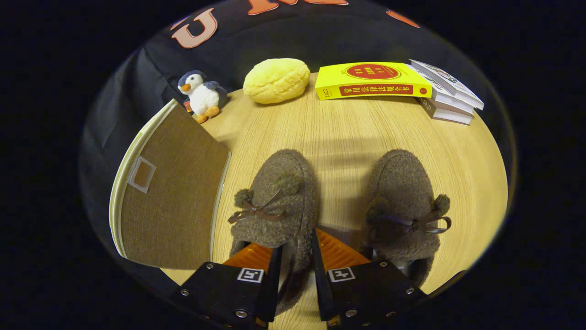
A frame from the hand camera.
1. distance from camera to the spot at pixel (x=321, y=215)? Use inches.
7
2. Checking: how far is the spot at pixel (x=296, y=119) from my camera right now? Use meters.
0.29
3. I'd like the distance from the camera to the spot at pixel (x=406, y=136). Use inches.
8
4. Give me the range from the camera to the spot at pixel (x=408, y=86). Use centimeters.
20
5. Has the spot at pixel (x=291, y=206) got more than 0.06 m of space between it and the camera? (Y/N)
Y
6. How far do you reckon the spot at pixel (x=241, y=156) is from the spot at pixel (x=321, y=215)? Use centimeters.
20
